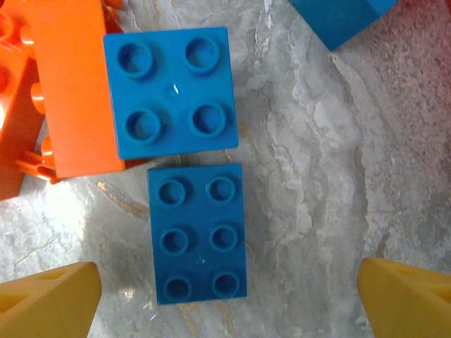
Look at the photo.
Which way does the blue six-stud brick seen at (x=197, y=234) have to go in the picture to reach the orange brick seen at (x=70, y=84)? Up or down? up
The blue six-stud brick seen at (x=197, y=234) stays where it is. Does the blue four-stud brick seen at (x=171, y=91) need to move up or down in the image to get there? down
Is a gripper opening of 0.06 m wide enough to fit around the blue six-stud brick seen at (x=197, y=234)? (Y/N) Y.
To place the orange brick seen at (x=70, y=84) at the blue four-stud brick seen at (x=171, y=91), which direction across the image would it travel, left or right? right
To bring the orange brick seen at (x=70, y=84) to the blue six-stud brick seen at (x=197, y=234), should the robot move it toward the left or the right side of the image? right
